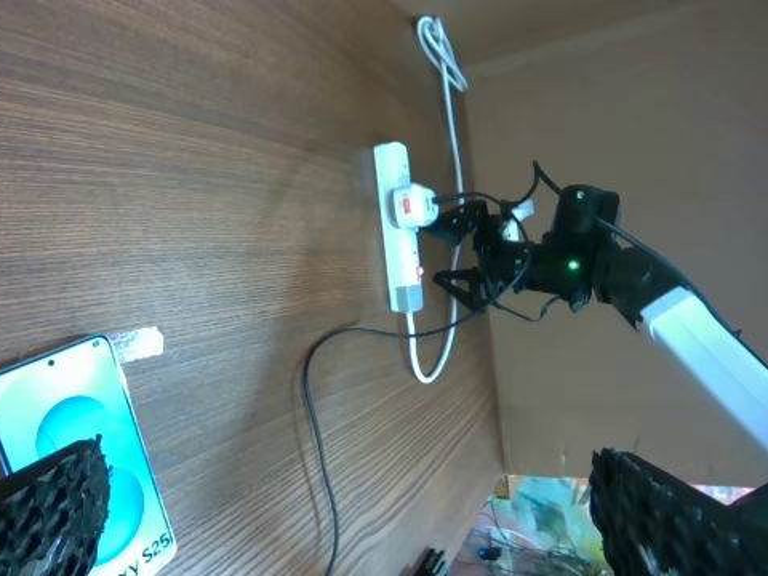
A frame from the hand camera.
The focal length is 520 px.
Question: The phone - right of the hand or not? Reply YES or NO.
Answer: NO.

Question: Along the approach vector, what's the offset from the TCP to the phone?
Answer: Roughly 13.7 centimetres.

